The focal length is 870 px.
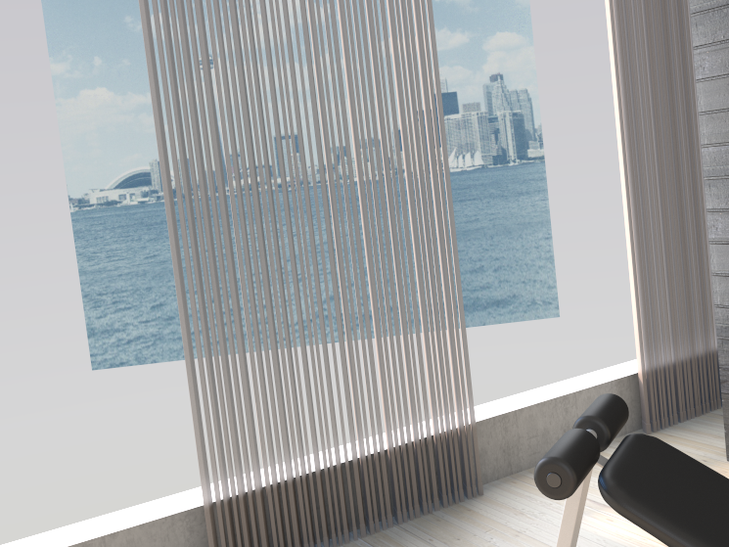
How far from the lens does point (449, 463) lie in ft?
11.1

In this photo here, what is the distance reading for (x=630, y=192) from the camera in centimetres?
379

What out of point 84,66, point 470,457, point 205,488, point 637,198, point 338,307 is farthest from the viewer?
point 84,66

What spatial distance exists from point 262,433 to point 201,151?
959mm

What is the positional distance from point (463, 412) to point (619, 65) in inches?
65.3

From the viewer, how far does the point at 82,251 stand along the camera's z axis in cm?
3276

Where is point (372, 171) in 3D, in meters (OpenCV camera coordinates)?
(0.03, -0.37, 3.12)

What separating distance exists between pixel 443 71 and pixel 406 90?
29.6m

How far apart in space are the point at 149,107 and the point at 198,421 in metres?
30.9

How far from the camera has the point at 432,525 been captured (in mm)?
3192

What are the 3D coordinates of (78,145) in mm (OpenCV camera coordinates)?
(-10522, -4739, 32313)

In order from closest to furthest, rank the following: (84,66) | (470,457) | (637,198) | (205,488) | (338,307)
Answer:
(205,488), (338,307), (470,457), (637,198), (84,66)

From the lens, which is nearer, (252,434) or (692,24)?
(252,434)

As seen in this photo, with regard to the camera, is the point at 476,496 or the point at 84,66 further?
the point at 84,66

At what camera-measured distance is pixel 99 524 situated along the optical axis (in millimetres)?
2897

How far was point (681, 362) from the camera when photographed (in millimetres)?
3994

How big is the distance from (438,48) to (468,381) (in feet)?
97.8

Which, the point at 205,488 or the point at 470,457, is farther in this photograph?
the point at 470,457

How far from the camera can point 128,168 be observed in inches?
1275

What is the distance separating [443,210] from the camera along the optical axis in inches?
129

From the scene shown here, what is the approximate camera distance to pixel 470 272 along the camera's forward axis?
107 feet

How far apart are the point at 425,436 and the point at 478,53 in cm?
3000

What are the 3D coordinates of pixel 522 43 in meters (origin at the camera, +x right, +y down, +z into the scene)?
(5.86, -8.56, 31.76)
